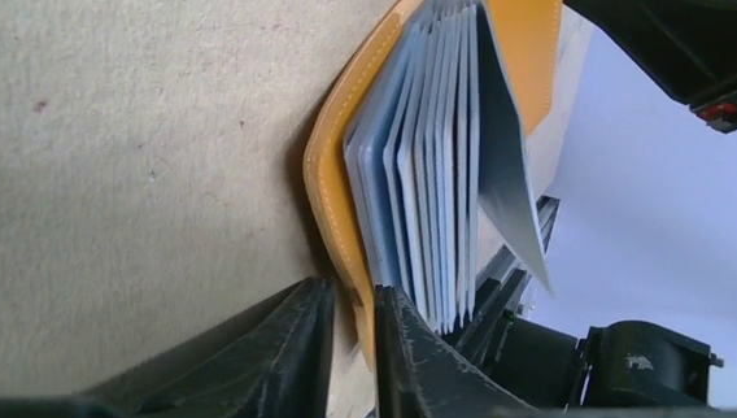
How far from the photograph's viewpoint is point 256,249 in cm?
12.3

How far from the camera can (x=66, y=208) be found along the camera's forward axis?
0.077m

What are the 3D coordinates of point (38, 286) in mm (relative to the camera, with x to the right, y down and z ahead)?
(-45, 11, 77)

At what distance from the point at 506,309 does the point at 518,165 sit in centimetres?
29.4

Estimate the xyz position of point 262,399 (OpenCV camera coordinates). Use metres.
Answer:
(-0.014, 0.026, 0.075)

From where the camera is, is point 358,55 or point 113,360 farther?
point 358,55

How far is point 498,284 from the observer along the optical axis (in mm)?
447

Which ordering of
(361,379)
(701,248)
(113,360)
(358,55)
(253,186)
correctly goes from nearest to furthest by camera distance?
(113,360), (253,186), (358,55), (361,379), (701,248)

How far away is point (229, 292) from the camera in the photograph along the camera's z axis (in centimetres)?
11.8

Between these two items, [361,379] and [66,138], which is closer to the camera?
[66,138]

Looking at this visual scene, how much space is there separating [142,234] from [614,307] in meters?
0.693

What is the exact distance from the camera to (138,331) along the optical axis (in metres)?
0.097

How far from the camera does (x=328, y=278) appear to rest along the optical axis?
0.160m

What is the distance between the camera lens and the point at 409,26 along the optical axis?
5.89 inches

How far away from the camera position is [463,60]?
14.8cm

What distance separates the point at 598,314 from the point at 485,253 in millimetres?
393

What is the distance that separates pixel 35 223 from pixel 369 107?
0.078 meters

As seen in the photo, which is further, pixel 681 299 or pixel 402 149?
pixel 681 299

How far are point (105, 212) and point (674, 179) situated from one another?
0.656m

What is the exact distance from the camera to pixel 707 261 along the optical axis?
62.1 centimetres

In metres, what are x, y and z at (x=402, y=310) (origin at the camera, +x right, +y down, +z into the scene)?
(0.007, 0.021, 0.116)

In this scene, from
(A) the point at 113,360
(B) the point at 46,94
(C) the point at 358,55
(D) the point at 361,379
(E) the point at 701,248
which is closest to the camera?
(B) the point at 46,94

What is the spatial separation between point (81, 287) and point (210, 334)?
0.038 m
